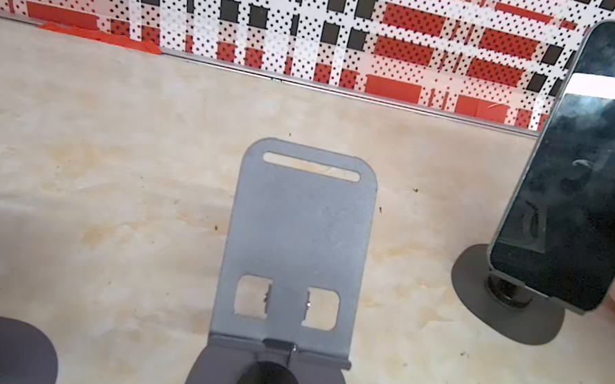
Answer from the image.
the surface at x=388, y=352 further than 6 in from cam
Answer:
Yes
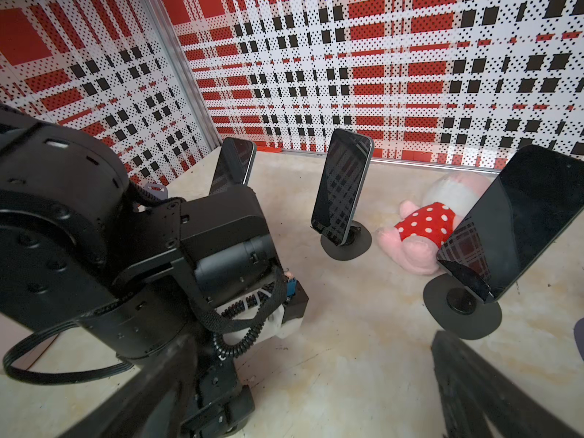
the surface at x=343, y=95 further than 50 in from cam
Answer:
No
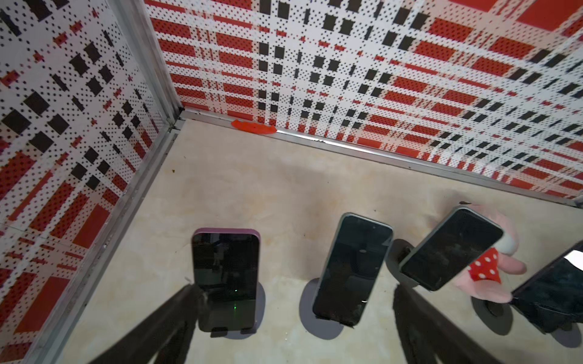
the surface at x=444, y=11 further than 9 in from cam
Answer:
Yes
